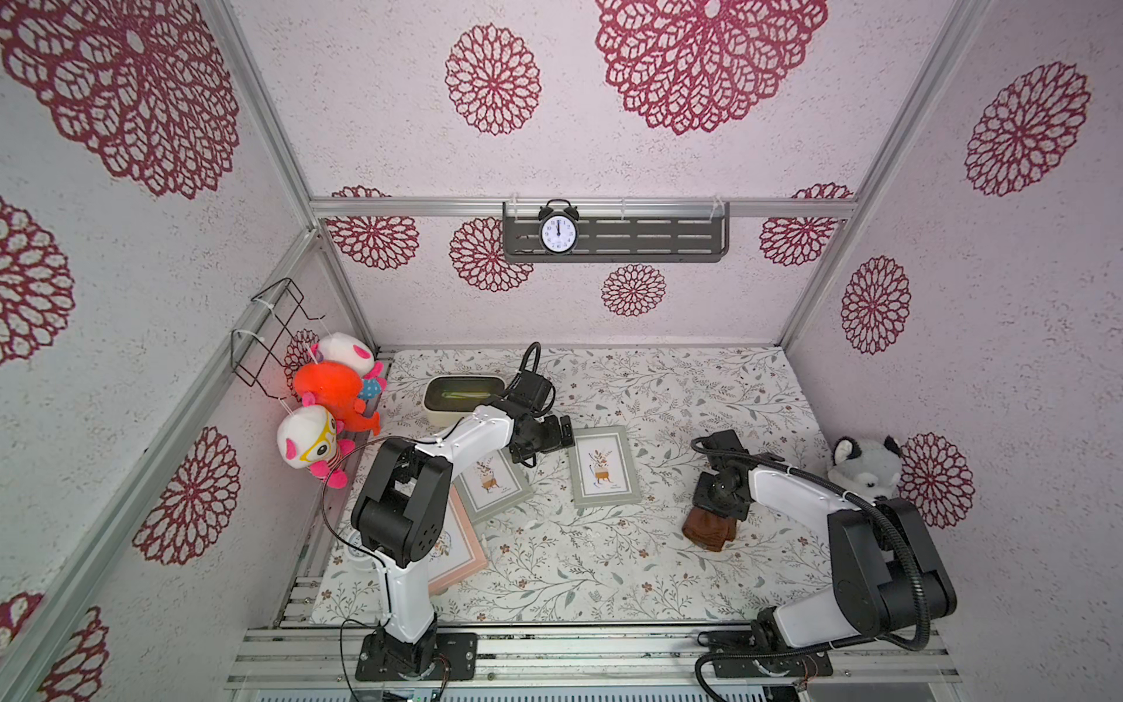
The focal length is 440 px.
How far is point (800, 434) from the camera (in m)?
1.057
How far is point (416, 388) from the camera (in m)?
1.148
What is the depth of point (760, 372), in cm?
118.6
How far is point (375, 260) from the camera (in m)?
1.065
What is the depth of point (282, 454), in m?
0.806
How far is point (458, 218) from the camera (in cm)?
98.7
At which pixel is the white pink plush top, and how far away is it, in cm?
(348, 349), 96.1 cm
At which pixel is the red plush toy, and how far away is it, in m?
(327, 384), 0.897 m
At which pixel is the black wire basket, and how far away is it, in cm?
(258, 350), 76.5 cm
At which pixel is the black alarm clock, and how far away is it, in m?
(558, 219), 0.906 m
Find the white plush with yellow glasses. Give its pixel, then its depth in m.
(308, 434), 0.818 m
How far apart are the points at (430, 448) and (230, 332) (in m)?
0.469
